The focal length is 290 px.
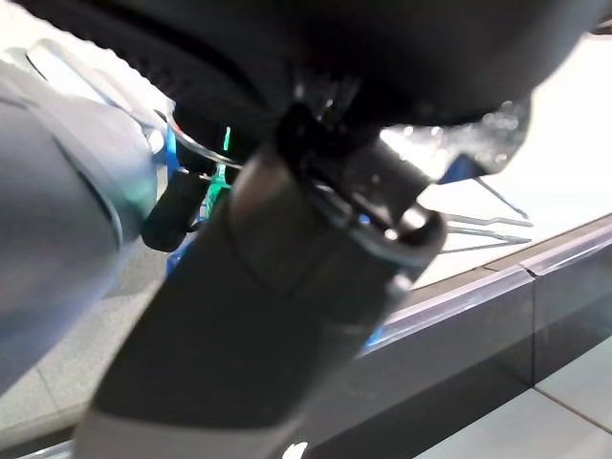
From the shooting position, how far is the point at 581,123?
80.5 centimetres

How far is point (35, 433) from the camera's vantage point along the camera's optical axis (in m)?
0.48

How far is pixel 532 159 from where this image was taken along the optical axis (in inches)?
29.98

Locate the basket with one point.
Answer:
[171,154]

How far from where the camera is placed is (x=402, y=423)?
1.934ft

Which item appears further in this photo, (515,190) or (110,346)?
(515,190)

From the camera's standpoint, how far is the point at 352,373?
52.4 cm

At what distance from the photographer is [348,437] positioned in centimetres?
55.1

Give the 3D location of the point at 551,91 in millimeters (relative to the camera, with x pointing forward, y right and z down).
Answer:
(748, 638, -407)

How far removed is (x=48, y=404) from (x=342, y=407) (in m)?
0.51

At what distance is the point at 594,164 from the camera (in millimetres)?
852

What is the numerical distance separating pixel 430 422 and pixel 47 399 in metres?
0.72

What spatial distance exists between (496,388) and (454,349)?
0.621ft

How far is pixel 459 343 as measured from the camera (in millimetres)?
603

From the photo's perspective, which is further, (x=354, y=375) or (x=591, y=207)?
(x=591, y=207)

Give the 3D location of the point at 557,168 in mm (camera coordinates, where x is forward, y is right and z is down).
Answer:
(798, 691, -215)

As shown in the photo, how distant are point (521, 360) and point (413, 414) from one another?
0.31 m
